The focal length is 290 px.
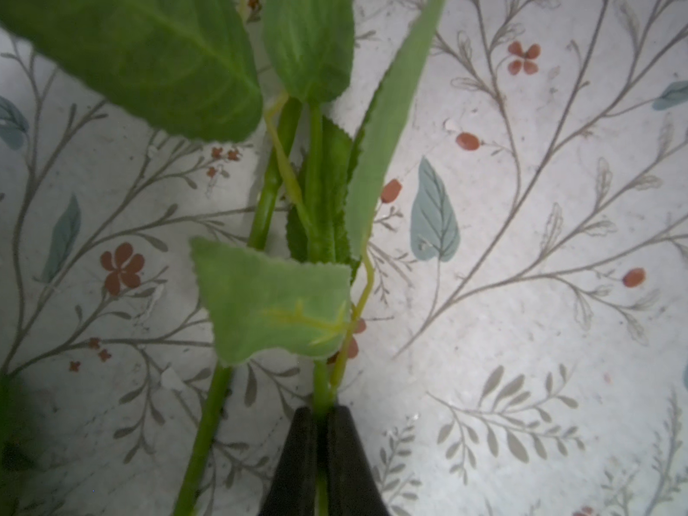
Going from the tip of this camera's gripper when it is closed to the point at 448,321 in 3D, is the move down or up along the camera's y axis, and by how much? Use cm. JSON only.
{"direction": "up", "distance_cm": 3.0}

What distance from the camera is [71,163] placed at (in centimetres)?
8.9

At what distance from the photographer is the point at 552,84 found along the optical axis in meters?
0.10

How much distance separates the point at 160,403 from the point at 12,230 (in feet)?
0.24

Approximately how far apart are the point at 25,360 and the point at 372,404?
0.12m

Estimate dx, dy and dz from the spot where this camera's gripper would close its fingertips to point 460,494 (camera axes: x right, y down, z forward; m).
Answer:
(0.047, 0.024, 0.007)

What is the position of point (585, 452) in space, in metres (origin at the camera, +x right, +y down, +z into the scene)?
(0.081, 0.062, 0.106)

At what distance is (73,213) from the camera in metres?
0.09

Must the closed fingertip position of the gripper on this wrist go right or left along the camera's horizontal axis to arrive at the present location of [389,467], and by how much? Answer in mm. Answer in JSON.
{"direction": "right", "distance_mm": 23}

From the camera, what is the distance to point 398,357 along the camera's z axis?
0.10m

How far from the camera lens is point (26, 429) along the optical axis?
0.287 ft

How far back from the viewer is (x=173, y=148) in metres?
0.09

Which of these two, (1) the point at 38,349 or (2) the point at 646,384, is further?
(2) the point at 646,384

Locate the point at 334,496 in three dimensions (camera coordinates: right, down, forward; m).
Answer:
(-0.003, 0.053, 0.069)

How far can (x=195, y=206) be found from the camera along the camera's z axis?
0.09 meters

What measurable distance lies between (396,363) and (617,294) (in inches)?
3.09

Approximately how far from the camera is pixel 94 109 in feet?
0.30

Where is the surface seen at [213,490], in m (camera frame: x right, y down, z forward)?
(-0.044, 0.073, 0.093)

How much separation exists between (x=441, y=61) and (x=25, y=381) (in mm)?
173

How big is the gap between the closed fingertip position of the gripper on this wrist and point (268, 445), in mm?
19

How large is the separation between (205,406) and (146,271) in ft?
0.15

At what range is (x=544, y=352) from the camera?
0.344 ft

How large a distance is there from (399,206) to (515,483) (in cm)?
9.6
